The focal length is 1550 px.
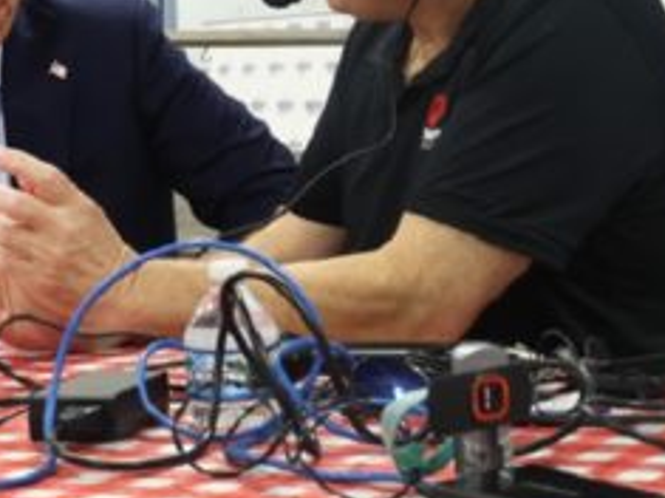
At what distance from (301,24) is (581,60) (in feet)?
13.9

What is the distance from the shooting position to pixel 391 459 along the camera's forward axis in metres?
0.94

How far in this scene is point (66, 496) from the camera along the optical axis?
0.92 meters

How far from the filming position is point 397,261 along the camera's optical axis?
1.38m

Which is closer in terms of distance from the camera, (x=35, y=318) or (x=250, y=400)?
(x=250, y=400)

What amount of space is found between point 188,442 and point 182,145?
44.7 inches

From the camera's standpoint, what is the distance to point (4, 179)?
1.80m

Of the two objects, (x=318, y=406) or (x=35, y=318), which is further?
(x=35, y=318)

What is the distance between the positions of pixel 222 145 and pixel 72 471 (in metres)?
1.20

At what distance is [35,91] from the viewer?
2.06 m

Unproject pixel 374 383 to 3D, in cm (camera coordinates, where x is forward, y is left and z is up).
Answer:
(119, -3, -10)

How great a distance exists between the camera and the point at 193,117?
7.03 feet

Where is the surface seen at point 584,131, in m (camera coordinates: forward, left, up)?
(1.43, -0.24, 0.11)

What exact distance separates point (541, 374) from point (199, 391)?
25 cm

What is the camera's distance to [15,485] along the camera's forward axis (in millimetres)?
942

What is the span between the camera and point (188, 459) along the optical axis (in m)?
0.97

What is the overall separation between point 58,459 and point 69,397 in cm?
8

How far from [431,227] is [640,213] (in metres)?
0.25

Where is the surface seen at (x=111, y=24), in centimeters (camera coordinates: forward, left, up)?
(214, 30, 31)

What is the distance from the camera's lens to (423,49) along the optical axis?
1756mm
